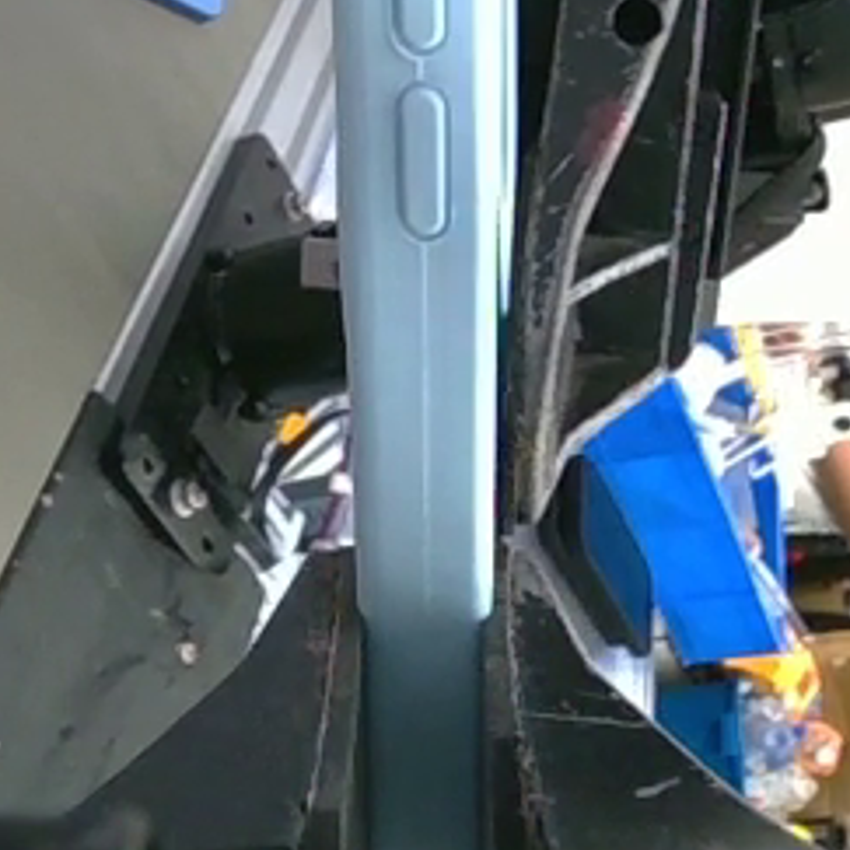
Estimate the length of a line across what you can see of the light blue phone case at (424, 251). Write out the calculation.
Real span: about 1.3 cm
Edges: (341, 251), (505, 251)
Span in the image = 505 - 341 = 164 px
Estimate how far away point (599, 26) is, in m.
0.208
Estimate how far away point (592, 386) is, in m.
0.233
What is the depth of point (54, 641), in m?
0.406
